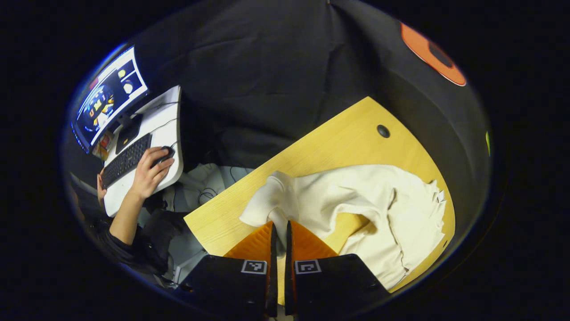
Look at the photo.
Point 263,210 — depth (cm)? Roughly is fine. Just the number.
16
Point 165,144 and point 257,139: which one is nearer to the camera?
point 165,144
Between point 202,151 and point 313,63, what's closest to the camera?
point 313,63
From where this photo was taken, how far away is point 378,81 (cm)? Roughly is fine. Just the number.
35
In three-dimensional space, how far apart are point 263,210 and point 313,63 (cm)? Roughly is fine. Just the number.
62
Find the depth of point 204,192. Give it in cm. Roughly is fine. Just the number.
106
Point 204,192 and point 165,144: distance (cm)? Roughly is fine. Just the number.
86
